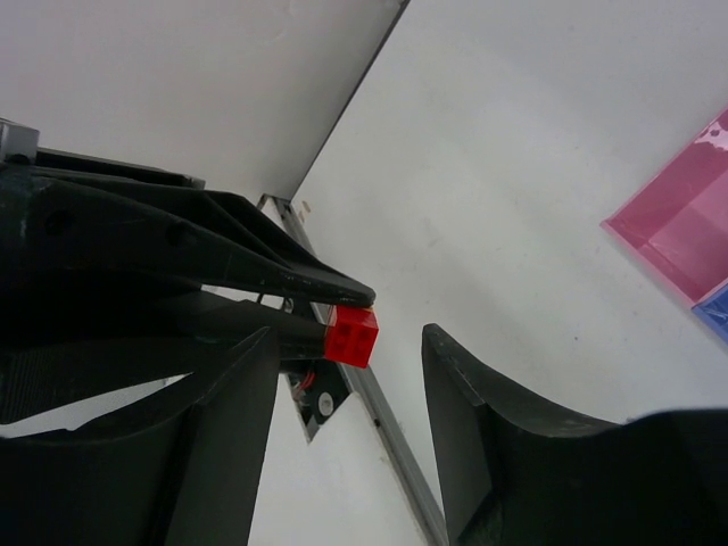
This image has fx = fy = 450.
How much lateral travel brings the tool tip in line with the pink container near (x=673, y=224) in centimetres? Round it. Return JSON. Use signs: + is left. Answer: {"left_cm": -23}
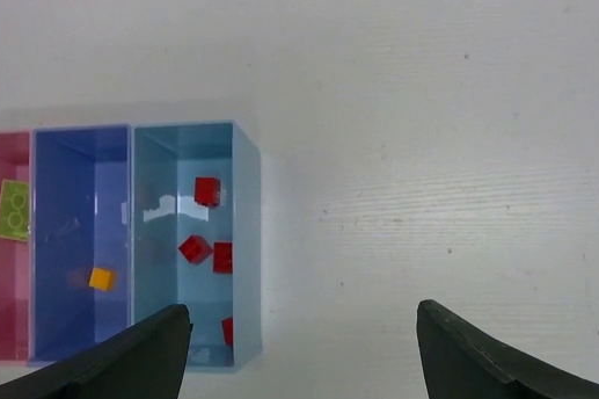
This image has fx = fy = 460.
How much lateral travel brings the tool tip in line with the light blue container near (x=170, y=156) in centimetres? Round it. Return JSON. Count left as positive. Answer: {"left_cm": 11}
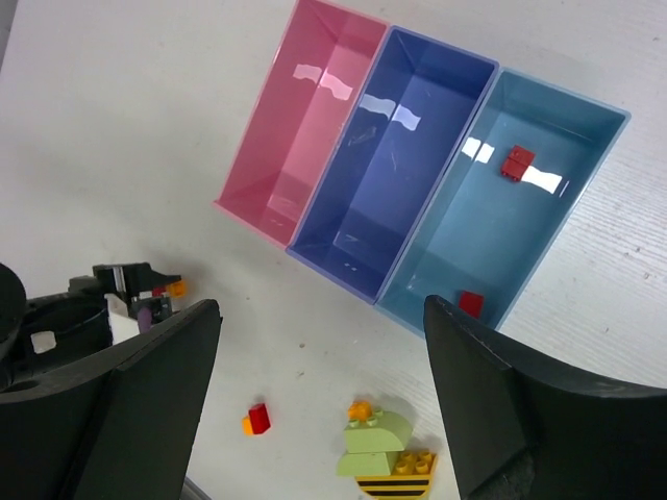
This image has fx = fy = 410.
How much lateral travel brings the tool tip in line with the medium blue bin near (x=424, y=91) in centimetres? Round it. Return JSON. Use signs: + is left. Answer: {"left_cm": -8}
